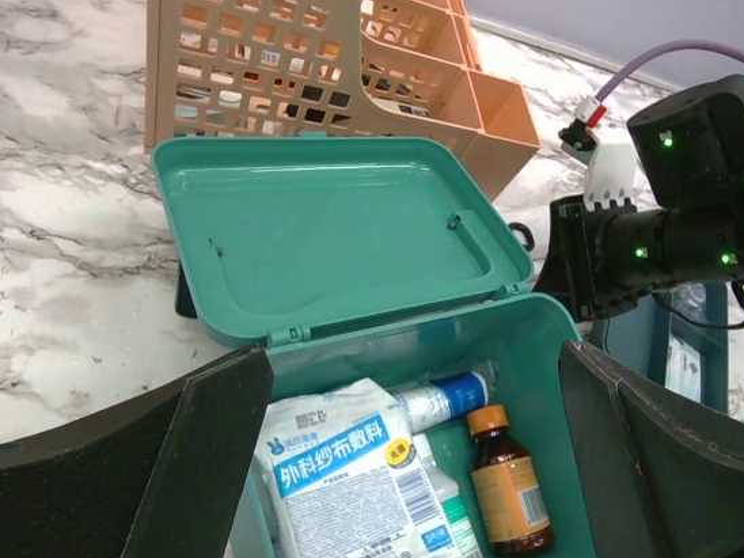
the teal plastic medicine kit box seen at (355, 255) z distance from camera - 0.342 meters
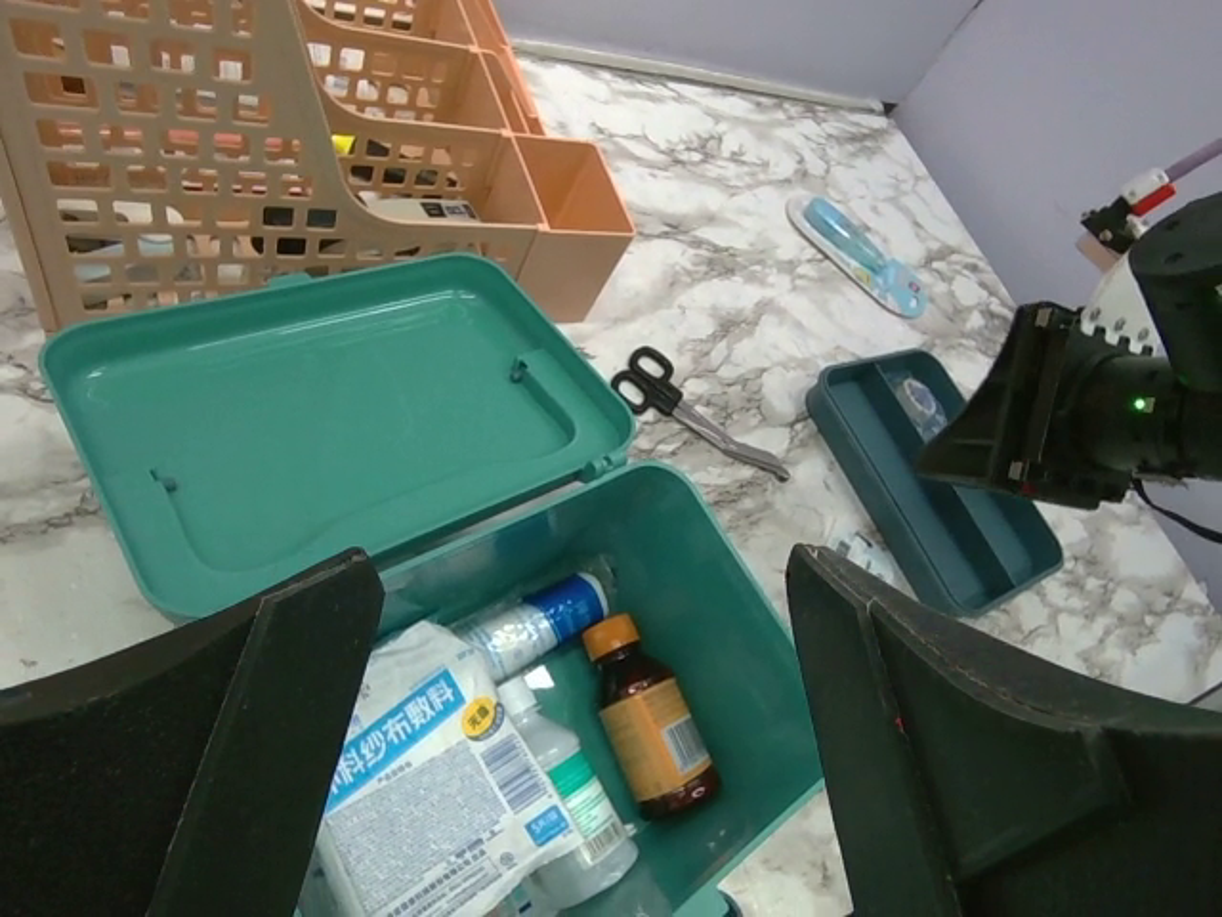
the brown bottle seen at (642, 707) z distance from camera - 0.370 meters
